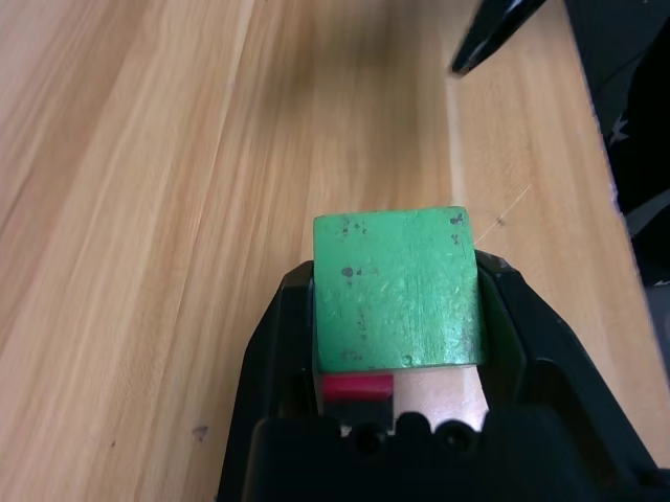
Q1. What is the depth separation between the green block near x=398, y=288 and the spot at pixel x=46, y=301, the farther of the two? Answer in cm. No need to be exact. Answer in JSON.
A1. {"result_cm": 11}

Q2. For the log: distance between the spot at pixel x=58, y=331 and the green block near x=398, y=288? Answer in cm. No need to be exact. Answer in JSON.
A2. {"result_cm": 18}

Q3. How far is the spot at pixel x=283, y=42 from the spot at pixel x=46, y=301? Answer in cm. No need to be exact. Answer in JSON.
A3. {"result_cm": 22}

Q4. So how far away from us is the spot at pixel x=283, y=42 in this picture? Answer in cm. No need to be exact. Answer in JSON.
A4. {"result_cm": 28}

